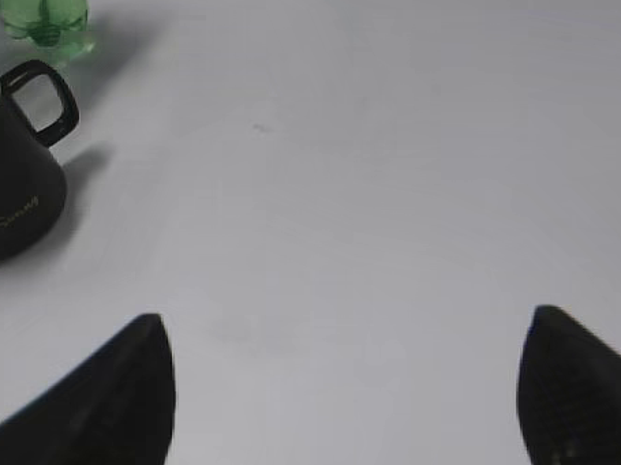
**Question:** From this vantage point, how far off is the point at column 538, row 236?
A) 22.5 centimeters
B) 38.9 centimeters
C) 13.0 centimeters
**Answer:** B)

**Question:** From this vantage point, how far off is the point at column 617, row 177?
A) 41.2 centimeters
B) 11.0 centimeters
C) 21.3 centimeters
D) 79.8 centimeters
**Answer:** A)

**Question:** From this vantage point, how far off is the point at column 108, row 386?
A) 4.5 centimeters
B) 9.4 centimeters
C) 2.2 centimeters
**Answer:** B)

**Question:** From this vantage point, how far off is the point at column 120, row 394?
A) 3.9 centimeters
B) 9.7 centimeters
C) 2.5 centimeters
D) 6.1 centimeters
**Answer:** B)

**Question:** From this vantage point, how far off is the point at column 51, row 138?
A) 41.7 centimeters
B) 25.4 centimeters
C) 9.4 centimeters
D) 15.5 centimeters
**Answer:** A)

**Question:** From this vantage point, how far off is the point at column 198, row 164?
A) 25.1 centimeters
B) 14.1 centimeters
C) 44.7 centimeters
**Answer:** C)

